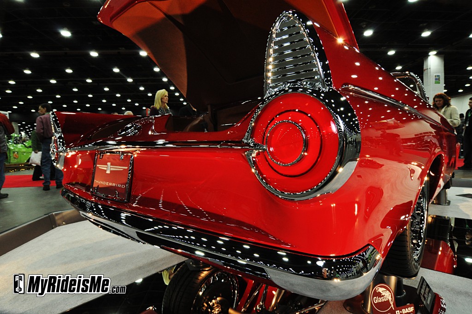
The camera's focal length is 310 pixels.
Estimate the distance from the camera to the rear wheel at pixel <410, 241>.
1.7 m
